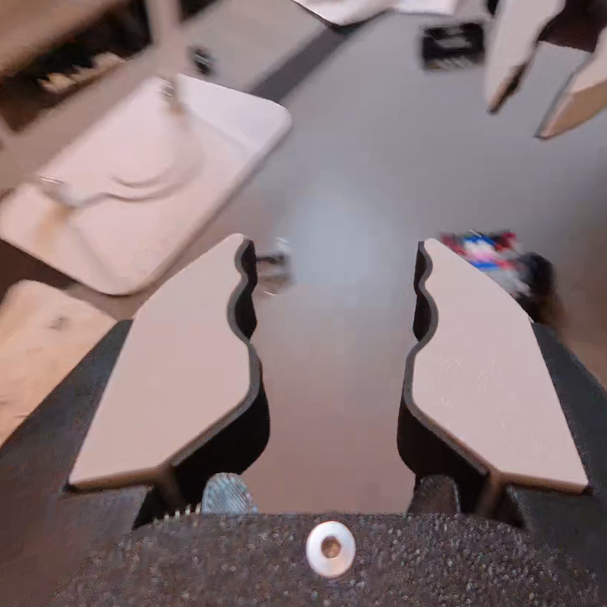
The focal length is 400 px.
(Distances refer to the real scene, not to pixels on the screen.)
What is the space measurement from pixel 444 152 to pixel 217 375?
1.020ft

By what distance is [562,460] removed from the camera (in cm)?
6.2

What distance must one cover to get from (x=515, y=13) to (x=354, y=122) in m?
0.207

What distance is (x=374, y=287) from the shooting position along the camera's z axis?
0.907ft

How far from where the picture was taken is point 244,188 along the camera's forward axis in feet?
1.102

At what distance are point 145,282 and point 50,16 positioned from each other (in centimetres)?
16.4

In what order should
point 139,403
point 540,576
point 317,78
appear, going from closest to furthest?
point 540,576, point 139,403, point 317,78

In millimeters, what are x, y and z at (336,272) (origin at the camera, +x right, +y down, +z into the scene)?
(24, -24, 287)

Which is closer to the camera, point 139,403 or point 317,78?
point 139,403

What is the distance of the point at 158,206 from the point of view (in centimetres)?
33.4

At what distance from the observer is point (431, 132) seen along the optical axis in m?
0.334

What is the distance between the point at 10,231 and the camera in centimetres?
34.5

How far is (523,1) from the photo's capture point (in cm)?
15.3

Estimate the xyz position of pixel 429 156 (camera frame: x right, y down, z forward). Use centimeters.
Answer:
(10.6, -12.5, 32.2)

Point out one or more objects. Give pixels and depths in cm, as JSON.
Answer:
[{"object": "pale grey tabletop", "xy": [378, 153], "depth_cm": 33.1}, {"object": "small red-blue-black lego model", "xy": [496, 258], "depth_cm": 24.9}]

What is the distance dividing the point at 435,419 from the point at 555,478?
0.062 ft

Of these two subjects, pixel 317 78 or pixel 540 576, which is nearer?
pixel 540 576

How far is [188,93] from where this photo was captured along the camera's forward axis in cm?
39.8
